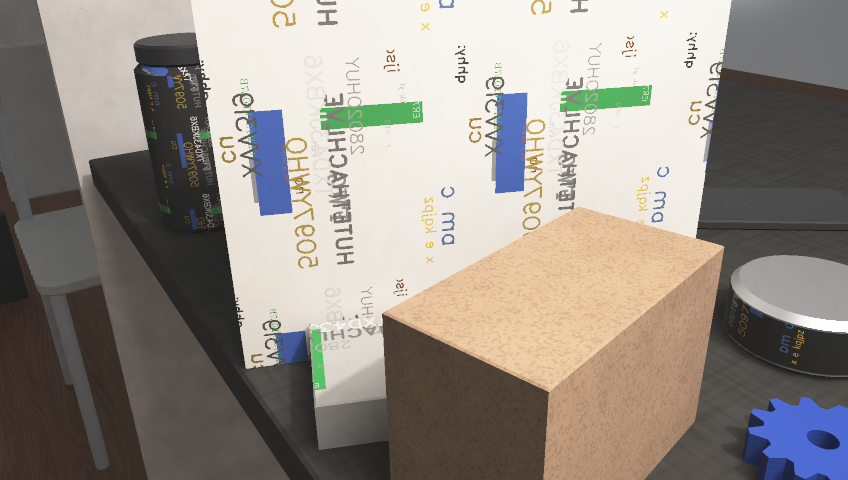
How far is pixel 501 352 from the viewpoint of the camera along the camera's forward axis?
9.26 inches

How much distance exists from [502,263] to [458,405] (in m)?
0.07

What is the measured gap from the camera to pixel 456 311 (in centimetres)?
26.0

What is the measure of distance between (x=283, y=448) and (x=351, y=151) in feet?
0.49

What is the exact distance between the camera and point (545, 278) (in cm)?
28.2

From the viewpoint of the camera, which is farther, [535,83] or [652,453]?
[535,83]

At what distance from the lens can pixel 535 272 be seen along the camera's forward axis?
11.29 inches

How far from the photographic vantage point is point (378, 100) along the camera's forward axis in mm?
347

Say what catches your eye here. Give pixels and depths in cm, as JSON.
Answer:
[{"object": "jar", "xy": [178, 132], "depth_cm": 52.6}]

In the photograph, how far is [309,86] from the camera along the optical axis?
1.109 feet

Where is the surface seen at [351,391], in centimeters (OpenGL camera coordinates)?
(-3.4, -7.0, -33.1)

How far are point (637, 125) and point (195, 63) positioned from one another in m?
0.32

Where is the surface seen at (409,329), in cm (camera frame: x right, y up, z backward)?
(-0.5, -3.2, -25.3)

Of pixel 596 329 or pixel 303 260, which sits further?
pixel 303 260

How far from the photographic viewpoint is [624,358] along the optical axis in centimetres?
25.5

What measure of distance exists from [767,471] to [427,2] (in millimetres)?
256

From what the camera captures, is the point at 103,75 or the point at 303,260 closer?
the point at 303,260

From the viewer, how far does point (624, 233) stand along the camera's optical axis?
1.048ft
